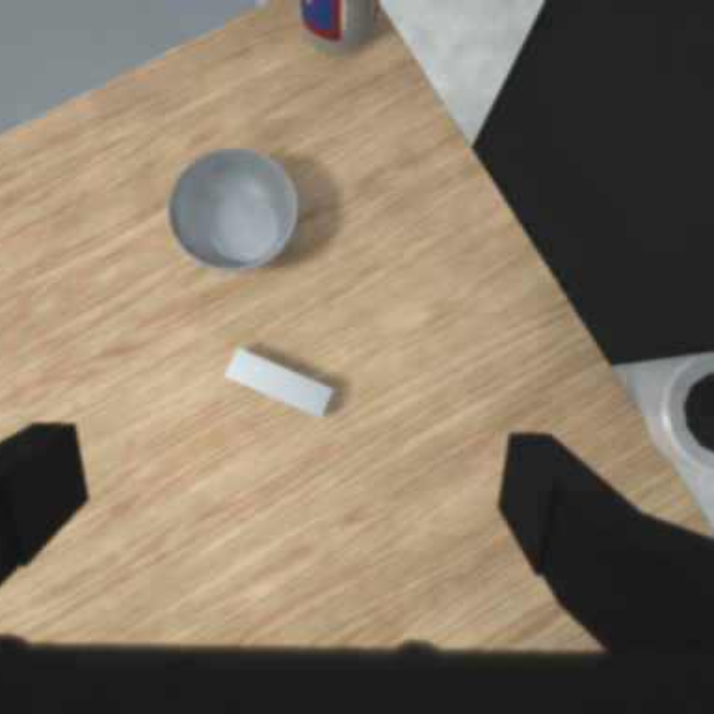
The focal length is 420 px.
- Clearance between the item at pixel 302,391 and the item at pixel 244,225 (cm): 5.4
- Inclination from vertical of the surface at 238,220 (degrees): 90
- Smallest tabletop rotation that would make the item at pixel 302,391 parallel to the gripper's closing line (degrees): 22
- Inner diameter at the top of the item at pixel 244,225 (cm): 8.9
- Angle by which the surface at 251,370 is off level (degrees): 0
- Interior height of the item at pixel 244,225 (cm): 3.3
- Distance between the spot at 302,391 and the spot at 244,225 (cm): 13.9
